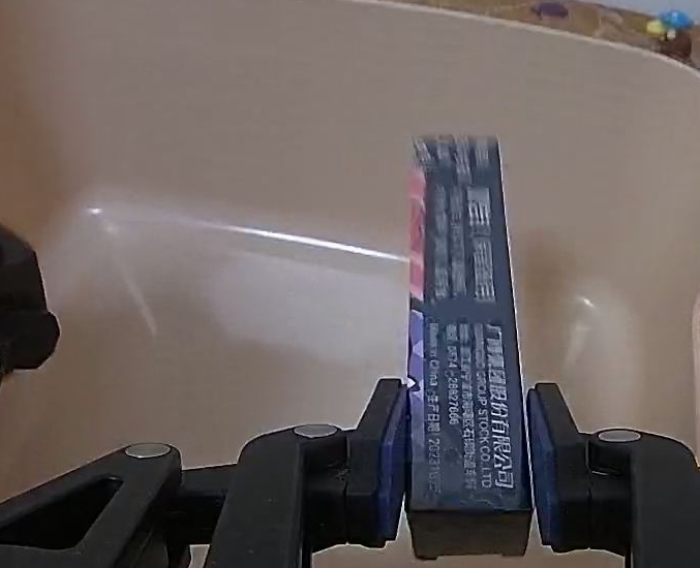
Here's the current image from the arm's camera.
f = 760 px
Can you tell how far the surface at (11, 204) is from the camera? Reply in plain English.
Answer:
The camera is 0.326m from the surface at (11, 204).
How much distance separates the camera from the surface at (333, 274)? Reply in plain English.
Answer:
0.331m from the camera.
Quick one: depth of the surface at (209, 334)? Reply in plain English.
Answer:
0.315m.
